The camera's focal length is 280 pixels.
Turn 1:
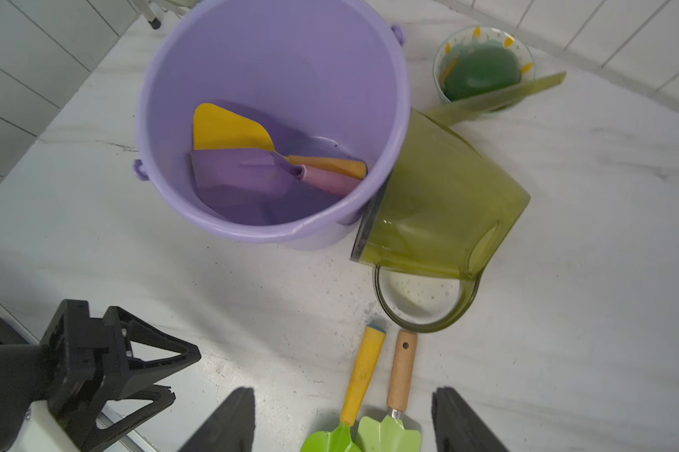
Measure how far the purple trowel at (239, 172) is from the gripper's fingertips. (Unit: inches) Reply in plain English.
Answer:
Close to 8.4 in.
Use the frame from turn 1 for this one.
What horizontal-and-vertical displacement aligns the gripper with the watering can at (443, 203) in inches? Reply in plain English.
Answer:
The move is 3.7 in right and 0.1 in up.
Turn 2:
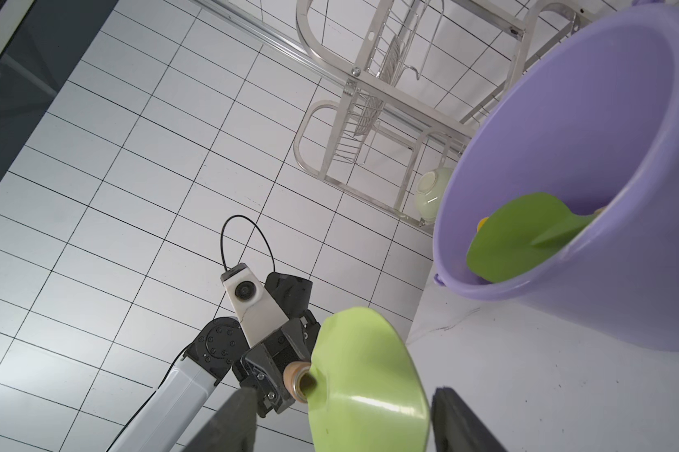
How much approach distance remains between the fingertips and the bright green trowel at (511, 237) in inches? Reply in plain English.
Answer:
5.2 in from the fingertips.
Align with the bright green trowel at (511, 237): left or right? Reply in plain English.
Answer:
Right, no doubt.
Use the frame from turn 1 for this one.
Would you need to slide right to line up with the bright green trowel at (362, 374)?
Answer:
Yes.
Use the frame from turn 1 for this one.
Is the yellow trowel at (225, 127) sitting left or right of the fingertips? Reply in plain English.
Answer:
Pretty sure it's left.
